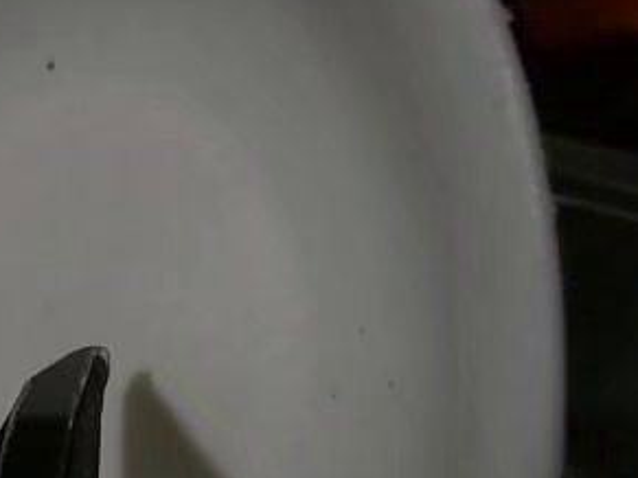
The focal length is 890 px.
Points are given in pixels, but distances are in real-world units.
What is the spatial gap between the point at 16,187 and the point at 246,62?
0.05m

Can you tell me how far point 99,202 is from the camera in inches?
5.15

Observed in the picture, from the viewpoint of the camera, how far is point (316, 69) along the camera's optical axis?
106mm

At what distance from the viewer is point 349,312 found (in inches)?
4.15

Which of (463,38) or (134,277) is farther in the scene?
(134,277)

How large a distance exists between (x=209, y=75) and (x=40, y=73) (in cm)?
3.1

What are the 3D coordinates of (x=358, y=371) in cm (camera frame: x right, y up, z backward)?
(0.4, -1.5, -10.3)

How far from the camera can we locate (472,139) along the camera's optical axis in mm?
70

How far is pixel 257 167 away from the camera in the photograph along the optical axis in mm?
118

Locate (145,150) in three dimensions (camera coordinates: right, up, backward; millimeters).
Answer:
(-26, 13, -128)

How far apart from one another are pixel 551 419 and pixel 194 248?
65 mm

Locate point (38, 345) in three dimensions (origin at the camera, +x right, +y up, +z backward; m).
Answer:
(-0.043, -0.016, -0.132)

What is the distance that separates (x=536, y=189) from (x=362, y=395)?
4.2 centimetres

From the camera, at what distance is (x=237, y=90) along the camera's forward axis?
0.12 m

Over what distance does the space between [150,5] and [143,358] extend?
50mm

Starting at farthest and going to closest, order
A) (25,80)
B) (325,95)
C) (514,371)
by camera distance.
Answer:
(25,80) > (325,95) > (514,371)

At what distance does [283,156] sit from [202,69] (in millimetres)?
19

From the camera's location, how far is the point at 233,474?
11.6 cm

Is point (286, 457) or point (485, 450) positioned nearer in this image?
point (485, 450)

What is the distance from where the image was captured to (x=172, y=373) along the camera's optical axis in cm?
12.2

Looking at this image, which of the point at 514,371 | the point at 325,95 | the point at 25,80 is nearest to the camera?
the point at 514,371

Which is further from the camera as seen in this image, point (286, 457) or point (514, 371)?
point (286, 457)

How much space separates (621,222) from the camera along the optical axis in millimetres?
422
